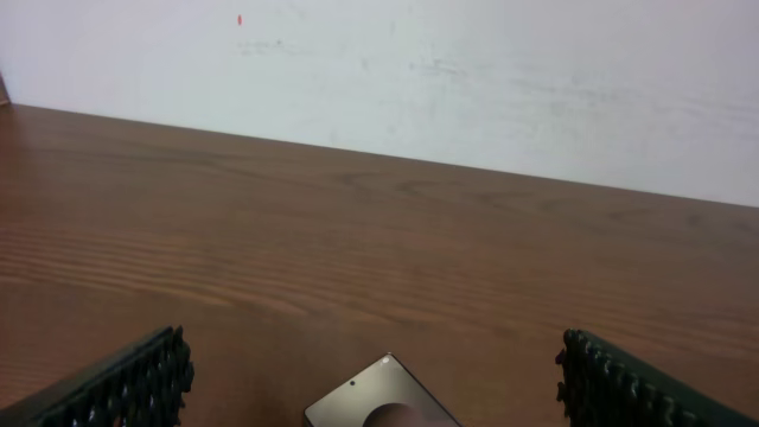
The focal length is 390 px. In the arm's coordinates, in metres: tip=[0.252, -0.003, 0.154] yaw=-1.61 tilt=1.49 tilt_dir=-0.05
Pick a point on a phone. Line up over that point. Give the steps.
Phone: pixel (383, 399)
Spot straight below the gripper: below the image
Offset right in the image: about 0.025 m
Offset up in the image: about 0.091 m
Image right, in the arm's axes = (cos(yaw), sin(yaw)) = (cos(-1.61), sin(-1.61)) = (-0.039, -0.999)
Image up, in the arm's axes = (-sin(yaw), cos(yaw)) = (0.999, -0.039)
Move = offset right * image right + offset up * image up = 0.025 * (-0.039, -0.999) + 0.091 * (0.999, -0.039) = (0.090, -0.029) m
Target = tip + move = (0.252, -0.003) + (0.090, -0.029) = (0.342, -0.032) m
Length of the move = sqrt(0.090^2 + (-0.029)^2) = 0.095 m
Lined up to begin with (within 0.02 m)? 0.095 >= 0.02, so no
